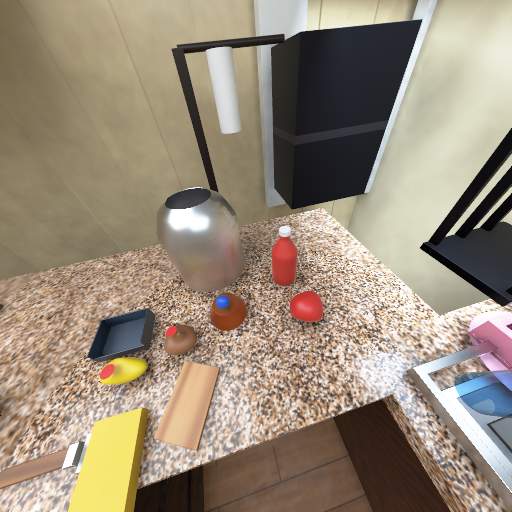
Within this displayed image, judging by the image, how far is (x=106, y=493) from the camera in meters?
0.321

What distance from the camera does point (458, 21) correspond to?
842mm

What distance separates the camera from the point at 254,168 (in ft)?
4.344

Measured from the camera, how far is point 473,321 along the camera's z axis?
1.602ft

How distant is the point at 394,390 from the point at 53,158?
179.7 centimetres

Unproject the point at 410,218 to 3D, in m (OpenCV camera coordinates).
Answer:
(1.098, -0.266, 1.281)

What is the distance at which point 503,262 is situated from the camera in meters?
0.590

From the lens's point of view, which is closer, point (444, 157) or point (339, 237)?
point (339, 237)

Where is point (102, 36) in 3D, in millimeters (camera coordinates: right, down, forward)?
(-676, -967, 794)

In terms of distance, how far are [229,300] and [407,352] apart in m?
0.490

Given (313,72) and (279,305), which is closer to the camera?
(279,305)

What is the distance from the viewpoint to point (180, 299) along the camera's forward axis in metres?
0.643

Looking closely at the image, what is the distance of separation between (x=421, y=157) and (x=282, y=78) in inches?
38.41

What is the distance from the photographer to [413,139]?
114.2cm

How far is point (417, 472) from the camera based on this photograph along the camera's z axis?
0.472 m

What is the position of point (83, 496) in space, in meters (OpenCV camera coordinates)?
(-0.307, 0.429, 0.321)

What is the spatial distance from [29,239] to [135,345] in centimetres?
148.7

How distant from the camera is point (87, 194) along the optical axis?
1.174 m

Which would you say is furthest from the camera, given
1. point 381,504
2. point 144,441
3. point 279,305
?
point 381,504

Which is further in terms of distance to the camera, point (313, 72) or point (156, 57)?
point (156, 57)

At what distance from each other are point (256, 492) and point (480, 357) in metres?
1.154

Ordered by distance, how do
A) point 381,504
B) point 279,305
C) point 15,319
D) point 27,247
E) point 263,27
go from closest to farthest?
point 279,305, point 15,319, point 381,504, point 263,27, point 27,247

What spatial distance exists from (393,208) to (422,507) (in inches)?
59.47
